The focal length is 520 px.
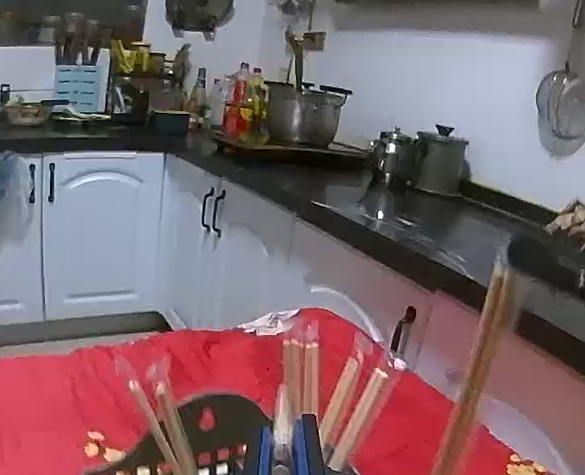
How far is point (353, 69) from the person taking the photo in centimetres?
175.8

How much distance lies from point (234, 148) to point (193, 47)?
100.4 centimetres

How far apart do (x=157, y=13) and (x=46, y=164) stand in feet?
3.05

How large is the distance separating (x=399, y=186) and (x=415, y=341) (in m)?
0.64

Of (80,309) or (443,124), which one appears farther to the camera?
(80,309)

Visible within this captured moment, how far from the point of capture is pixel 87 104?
1.97 m

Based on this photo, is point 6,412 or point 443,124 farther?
point 443,124

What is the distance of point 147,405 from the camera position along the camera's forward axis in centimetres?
28.5

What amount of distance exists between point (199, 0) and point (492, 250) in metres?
1.79

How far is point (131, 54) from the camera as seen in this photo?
1978 mm

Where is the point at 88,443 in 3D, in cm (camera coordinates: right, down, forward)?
(-19.9, 19.5, 45.1)

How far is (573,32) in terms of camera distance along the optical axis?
1.02 metres

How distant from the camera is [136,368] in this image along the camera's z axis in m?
0.60

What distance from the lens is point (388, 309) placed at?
80.4 cm

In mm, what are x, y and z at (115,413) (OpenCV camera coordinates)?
(-187, 181, 505)

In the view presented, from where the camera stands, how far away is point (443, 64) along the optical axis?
1.40 m

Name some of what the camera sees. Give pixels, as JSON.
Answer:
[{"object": "black counter", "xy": [444, 234]}]

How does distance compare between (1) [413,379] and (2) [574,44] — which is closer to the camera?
(1) [413,379]
